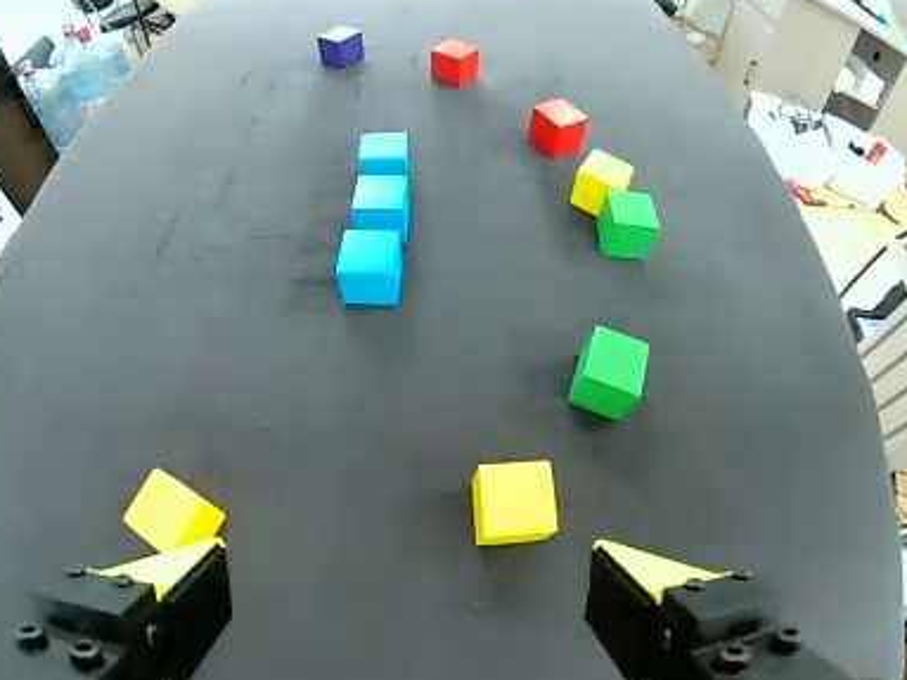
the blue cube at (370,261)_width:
3.3 centimeters
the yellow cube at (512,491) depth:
19.4 centimeters
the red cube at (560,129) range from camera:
30.7 centimeters
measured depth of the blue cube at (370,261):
25.1 centimeters
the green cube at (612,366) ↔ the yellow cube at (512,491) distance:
7.7 centimeters
